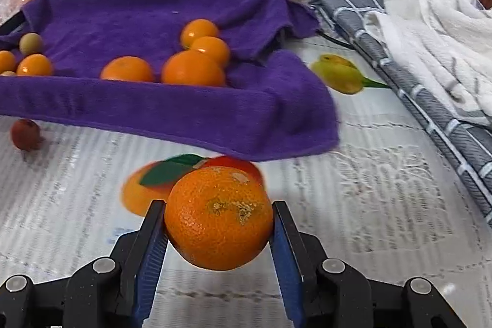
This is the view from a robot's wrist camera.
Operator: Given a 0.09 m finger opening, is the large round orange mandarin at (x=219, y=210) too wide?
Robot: no
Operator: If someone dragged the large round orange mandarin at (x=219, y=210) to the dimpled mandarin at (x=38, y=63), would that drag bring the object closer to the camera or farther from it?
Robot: farther
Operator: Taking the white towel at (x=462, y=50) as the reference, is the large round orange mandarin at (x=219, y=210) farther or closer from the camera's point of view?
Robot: closer
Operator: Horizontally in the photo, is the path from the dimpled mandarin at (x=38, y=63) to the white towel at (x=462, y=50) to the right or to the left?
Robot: right
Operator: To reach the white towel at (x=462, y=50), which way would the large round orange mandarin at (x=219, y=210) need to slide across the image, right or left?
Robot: right
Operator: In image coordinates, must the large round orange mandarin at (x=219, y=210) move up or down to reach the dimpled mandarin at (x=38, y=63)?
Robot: up
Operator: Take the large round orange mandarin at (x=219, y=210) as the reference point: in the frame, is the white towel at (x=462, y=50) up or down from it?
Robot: up
